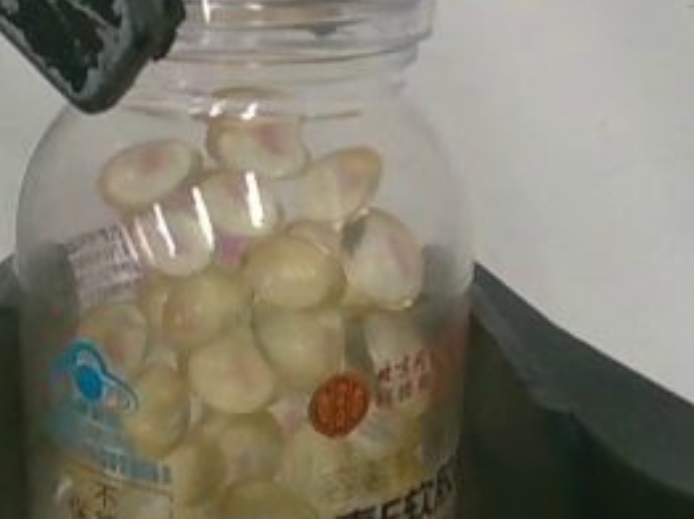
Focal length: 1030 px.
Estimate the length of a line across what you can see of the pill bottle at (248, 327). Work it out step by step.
Physical size ≈ 4.7 cm
Edges: (22, 327), (464, 327)
Apparent size = 464 − 22 = 442 px
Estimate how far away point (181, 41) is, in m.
0.09
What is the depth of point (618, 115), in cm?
44.4
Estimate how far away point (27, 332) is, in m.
0.11
